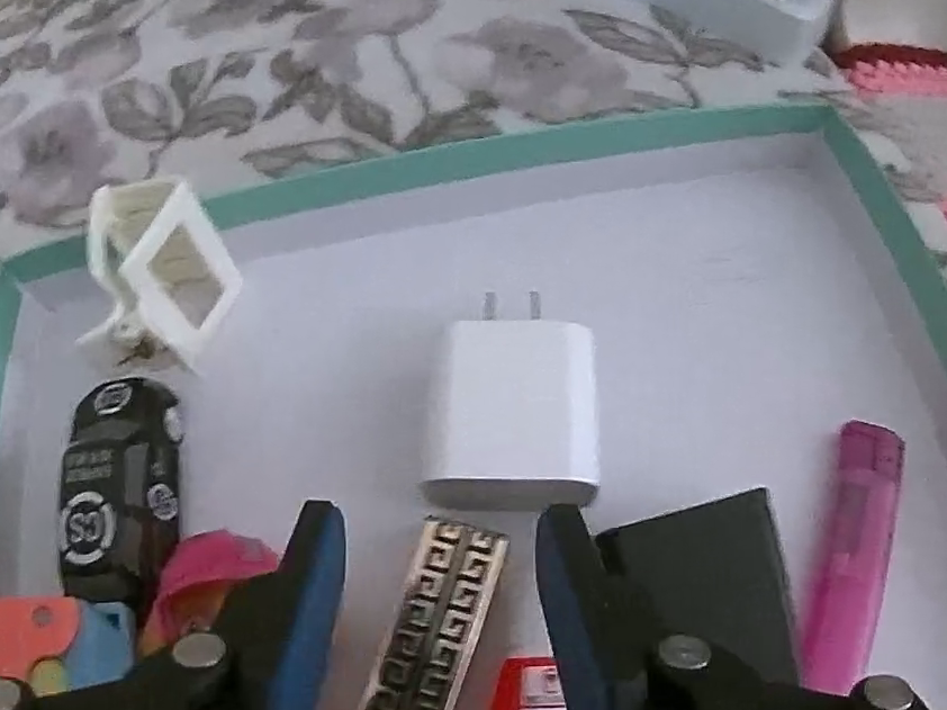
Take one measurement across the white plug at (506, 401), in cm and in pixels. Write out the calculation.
Real size ≈ 4.0 cm
Edge pixels: (430, 401), (595, 401)
Size in the image = 595 − 430 = 165 px
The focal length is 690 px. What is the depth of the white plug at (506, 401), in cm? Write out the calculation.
Depth = focal length × real size / size in the image = 690 × 4.0 / 165 = 16.7 cm
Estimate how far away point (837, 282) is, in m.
0.20
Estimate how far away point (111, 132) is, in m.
0.28
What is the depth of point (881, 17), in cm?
25.5
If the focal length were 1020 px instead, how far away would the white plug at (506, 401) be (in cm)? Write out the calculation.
Depth = focal length × real size / size in the image = 1020 × 4.0 / 165 = 24.7 cm
